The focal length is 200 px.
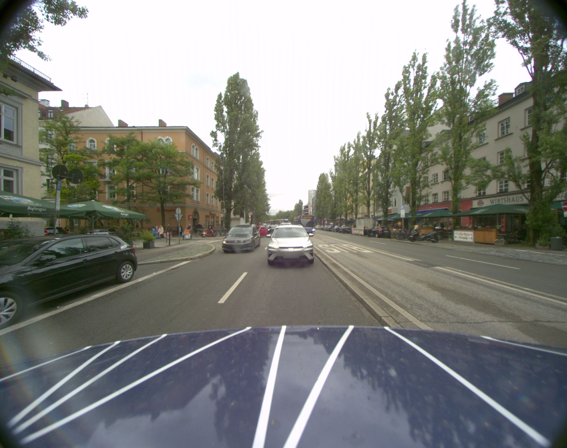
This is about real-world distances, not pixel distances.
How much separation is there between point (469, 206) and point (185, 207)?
127ft

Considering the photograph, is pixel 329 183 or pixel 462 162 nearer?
pixel 462 162

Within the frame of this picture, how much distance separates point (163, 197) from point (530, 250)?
109 ft

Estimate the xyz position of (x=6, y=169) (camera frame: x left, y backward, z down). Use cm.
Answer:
(1597, -1145, -327)

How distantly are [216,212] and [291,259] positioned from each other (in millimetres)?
41485

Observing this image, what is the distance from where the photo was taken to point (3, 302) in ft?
11.0

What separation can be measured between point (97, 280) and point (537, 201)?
22.5 m

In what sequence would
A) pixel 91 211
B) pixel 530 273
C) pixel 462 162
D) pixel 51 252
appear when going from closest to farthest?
pixel 51 252
pixel 530 273
pixel 91 211
pixel 462 162

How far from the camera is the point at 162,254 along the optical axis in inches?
438

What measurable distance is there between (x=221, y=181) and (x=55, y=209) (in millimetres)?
24737

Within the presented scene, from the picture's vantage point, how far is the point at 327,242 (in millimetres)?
16724

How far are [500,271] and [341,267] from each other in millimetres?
5620

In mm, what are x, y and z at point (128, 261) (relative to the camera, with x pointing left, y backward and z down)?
(4497, -5739, 1004)

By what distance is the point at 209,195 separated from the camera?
1620 inches

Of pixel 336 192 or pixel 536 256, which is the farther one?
pixel 336 192

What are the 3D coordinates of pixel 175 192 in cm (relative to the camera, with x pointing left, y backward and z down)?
(1576, -2876, -489)

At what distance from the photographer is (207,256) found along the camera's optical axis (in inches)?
426

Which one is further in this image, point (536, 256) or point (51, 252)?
point (536, 256)

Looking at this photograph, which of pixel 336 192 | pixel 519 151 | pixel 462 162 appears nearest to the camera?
pixel 462 162

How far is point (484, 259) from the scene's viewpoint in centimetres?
955

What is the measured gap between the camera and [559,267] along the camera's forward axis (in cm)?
801

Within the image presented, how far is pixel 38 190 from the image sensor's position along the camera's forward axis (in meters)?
12.9

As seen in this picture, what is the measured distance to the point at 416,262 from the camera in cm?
853
